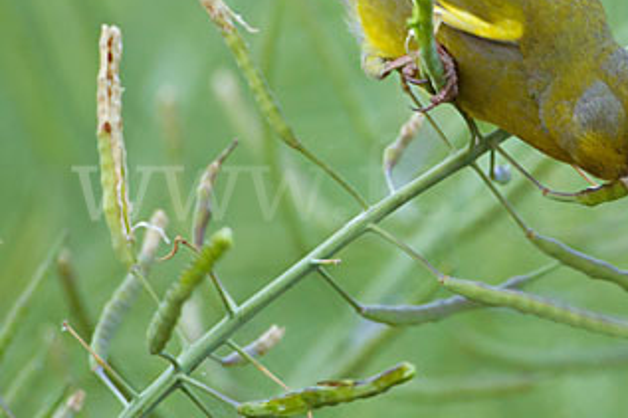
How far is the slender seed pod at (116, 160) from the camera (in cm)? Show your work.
Opposite edges: (105, 24), (119, 257)
Real span ≈ 5.6 cm
Apparent span = √((119 − 105)² + (257 − 24)²) = 233 px
Focal length ≈ 17610 px
Depth = focal length × real span / apparent span = 17610 × 5.6 / 233 = 423.2 cm
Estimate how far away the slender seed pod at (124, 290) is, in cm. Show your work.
Opposite edges: (165, 211), (90, 366)
Real span ≈ 4.1 cm
Apparent span = √((165 − 90)² + (366 − 211)²) = 172 px
Depth = focal length × real span / apparent span = 17610 × 4.1 / 172 = 419.8 cm
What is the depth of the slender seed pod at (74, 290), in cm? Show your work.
Opposite edges: (58, 254), (88, 338)
Real span ≈ 2.2 cm
Apparent span = √((88 − 58)² + (338 − 254)²) = 89 px
Depth = focal length × real span / apparent span = 17610 × 2.2 / 89 = 435.3 cm
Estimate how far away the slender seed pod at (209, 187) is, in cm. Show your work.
Opposite edges: (234, 139), (196, 250)
Real span ≈ 2.8 cm
Apparent span = √((234 − 196)² + (250 − 139)²) = 117 px
Depth = focal length × real span / apparent span = 17610 × 2.8 / 117 = 421.4 cm
